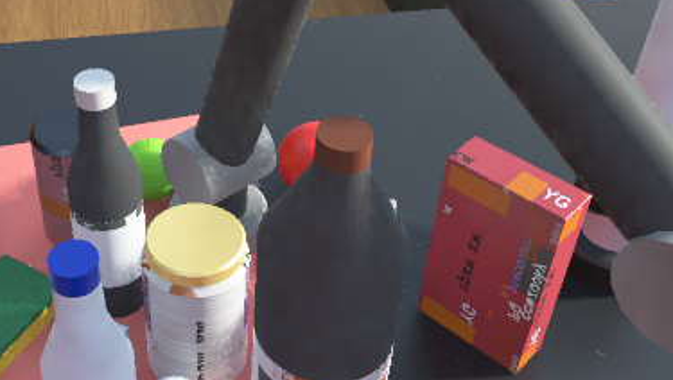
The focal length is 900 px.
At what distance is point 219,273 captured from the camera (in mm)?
635

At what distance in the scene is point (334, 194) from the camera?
1.601 feet

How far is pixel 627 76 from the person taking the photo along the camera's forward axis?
50.5cm

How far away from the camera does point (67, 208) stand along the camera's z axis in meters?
0.777

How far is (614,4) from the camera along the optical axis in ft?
4.027

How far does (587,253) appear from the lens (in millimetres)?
832

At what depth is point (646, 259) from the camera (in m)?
0.510

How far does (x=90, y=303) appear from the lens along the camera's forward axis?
515 mm

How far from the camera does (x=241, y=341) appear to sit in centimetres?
70.6
